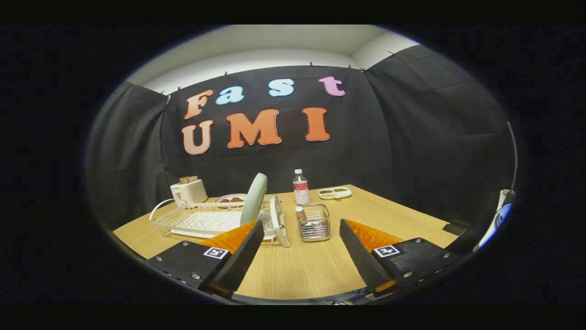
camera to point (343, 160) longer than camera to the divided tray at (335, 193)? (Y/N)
Y
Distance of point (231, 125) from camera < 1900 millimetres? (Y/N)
Y
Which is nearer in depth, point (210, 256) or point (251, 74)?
point (210, 256)
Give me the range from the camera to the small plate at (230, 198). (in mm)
763 millimetres
